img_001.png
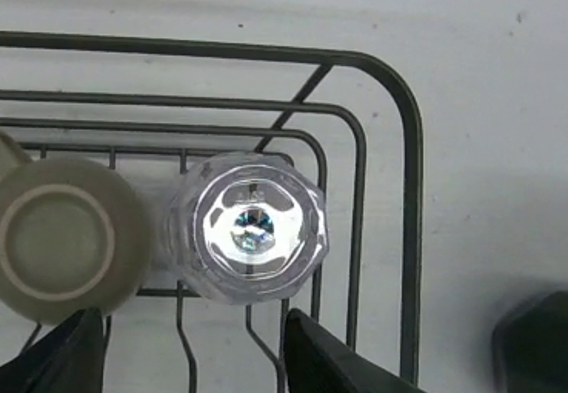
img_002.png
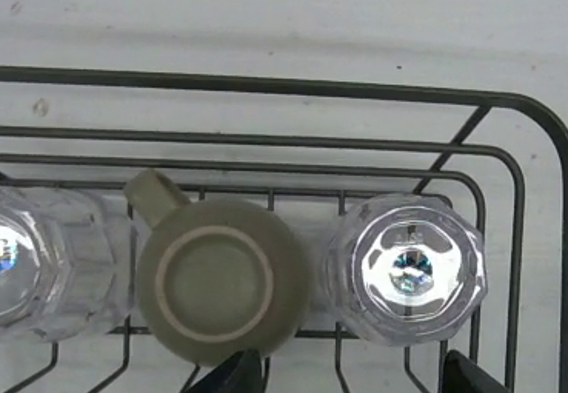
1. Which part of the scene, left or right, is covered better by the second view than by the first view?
left
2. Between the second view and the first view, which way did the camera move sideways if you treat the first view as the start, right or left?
left
